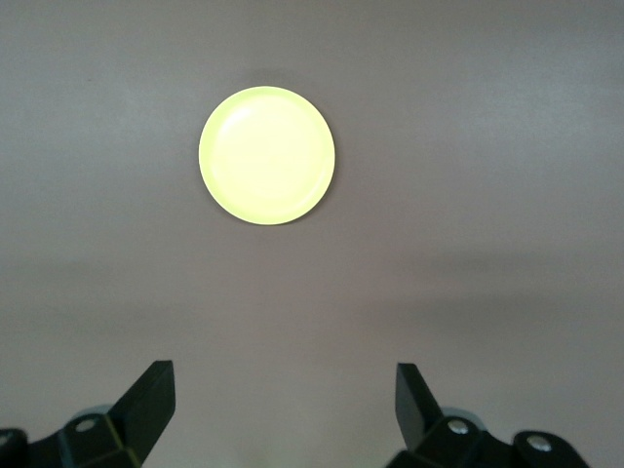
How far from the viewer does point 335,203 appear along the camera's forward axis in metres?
0.54

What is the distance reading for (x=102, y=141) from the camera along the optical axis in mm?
527

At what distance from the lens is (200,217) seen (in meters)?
0.54

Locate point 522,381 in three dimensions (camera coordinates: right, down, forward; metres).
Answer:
(0.323, 0.227, 0.581)

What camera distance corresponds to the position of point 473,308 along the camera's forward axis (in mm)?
562

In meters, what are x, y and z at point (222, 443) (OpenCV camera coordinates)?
(-0.148, 0.335, 0.604)

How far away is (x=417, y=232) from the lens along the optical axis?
0.54 meters

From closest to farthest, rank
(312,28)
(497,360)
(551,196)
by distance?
(312,28), (551,196), (497,360)

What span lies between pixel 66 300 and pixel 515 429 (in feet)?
2.38

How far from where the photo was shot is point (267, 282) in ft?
1.83

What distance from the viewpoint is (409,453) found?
88 mm

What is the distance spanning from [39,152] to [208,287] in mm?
304

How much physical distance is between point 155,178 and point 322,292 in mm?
290

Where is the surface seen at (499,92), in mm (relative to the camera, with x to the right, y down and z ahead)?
(253, -196, 511)

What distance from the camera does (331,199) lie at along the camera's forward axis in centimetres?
53.8

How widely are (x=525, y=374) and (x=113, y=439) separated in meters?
0.63

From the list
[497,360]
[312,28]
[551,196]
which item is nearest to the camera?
[312,28]

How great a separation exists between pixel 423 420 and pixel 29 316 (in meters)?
0.66

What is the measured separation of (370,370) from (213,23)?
54.4 cm

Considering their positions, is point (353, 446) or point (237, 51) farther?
point (353, 446)

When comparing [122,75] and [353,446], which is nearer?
[122,75]

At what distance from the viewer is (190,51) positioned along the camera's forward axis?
1.660ft
